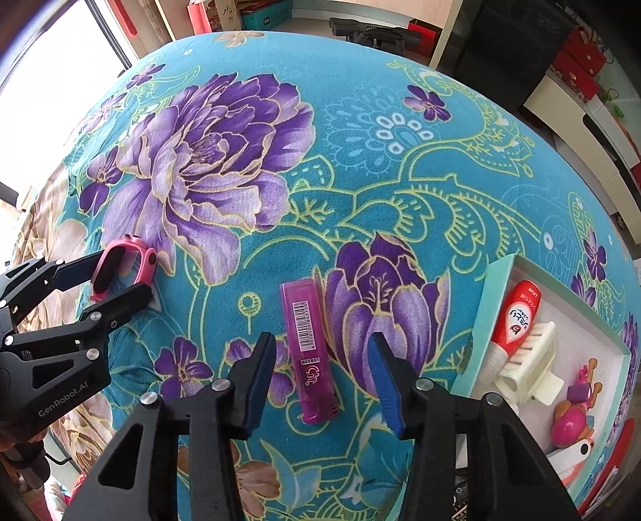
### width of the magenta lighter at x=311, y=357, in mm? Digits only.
19

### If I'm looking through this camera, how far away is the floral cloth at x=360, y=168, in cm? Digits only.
15.0

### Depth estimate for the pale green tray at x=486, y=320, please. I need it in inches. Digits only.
4.6

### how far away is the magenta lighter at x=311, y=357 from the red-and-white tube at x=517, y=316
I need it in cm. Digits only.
12.8

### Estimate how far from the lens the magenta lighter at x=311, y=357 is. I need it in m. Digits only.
0.123

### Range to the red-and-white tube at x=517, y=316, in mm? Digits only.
114

